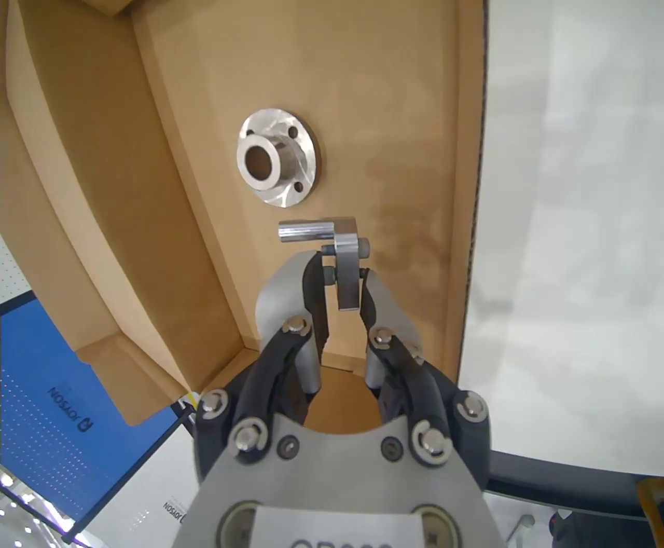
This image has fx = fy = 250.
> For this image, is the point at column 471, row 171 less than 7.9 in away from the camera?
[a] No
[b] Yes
b
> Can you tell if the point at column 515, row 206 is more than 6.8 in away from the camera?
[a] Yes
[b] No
b
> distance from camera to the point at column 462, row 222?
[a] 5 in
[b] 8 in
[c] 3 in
a
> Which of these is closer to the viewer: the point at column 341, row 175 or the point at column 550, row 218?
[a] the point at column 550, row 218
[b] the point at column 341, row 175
a
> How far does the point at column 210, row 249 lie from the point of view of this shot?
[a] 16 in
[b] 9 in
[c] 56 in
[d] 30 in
b
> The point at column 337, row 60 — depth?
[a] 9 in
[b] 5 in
b
